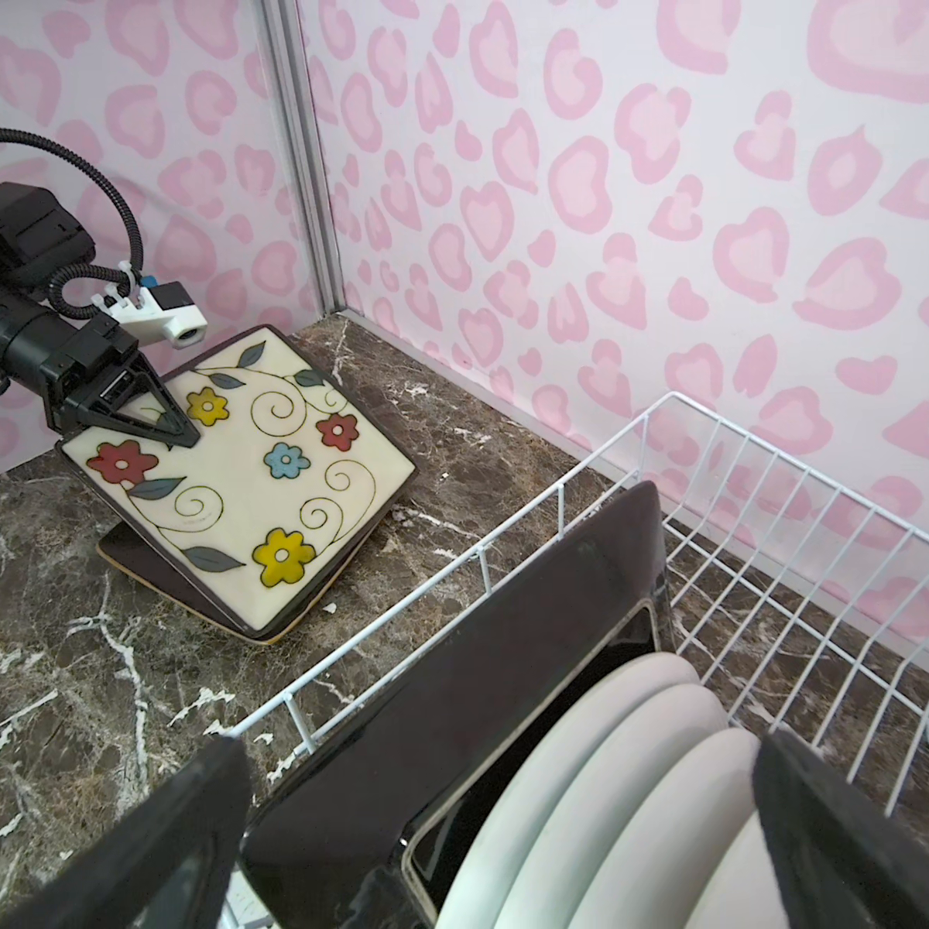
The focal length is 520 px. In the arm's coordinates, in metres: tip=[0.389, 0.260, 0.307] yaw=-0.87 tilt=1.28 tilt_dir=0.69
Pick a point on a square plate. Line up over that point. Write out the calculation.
Square plate: pixel (483, 683)
Where the gripper would land: (488, 902)
Gap right in the image: about -0.004 m
Gap up in the image: about 0.054 m
Image right, in the arm's axes = (cos(yaw), sin(yaw)) = (cos(-0.87), sin(-0.87)) = (0.645, -0.764)
Image up, in the arm's axes = (-sin(yaw), cos(yaw)) = (0.764, 0.645)
Move = gap right * image right + gap up * image up = -0.004 * (0.645, -0.764) + 0.054 * (0.764, 0.645) = (0.039, 0.038) m
New position = tip + move = (0.389, 0.260) + (0.039, 0.038) = (0.428, 0.298) m
Length of the move = sqrt(0.039^2 + 0.038^2) = 0.054 m
Lined up already (within 0.02 m)? 0.054 >= 0.02, so no
